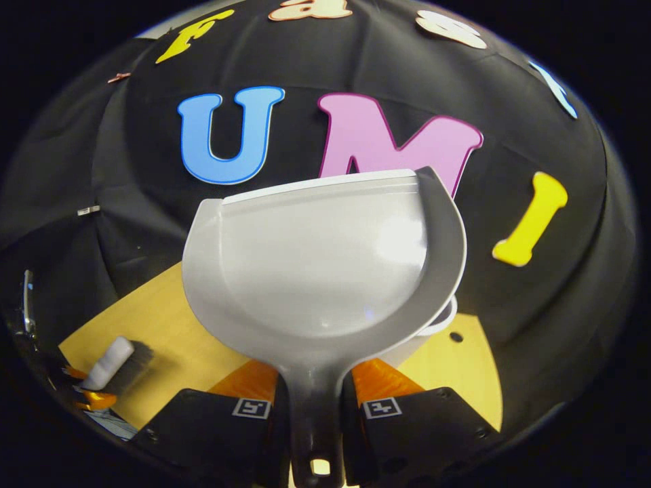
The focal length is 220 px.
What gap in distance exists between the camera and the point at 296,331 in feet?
0.463

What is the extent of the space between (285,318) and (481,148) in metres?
0.506

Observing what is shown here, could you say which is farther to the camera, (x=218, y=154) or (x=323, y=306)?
(x=218, y=154)

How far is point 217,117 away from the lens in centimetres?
40.8

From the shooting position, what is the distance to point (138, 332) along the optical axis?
0.329m

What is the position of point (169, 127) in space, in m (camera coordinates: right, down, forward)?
(-0.460, -0.405, 0.431)

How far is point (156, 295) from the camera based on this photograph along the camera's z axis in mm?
466

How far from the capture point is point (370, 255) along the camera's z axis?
0.157 meters

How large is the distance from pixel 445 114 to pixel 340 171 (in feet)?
0.913

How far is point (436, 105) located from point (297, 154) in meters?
0.334

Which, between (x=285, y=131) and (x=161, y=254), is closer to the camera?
(x=285, y=131)

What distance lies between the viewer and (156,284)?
20.14 inches

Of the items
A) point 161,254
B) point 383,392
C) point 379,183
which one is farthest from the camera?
point 161,254

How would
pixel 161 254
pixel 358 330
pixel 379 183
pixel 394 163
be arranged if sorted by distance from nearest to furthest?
pixel 358 330 → pixel 379 183 → pixel 394 163 → pixel 161 254

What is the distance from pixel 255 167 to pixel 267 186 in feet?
0.202

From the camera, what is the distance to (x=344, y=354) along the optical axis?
0.112 metres

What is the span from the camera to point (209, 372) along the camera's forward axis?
0.311 m

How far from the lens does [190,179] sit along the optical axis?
52.5cm

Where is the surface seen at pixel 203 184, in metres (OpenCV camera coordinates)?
(-0.346, -0.196, 0.529)

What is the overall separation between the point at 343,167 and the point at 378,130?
11.8 cm

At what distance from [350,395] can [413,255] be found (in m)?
0.116

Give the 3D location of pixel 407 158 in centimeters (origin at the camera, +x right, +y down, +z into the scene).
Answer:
(16.9, -19.8, 39.3)

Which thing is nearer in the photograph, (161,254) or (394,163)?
(394,163)
